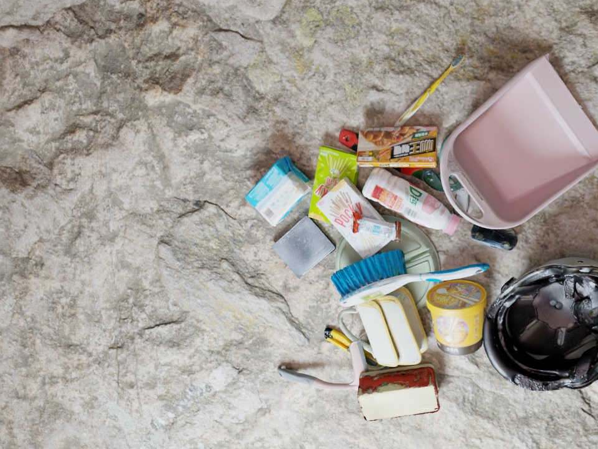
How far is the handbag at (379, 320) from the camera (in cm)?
120.4
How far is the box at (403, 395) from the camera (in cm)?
122.0
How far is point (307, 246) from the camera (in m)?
1.242
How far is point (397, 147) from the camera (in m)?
1.090
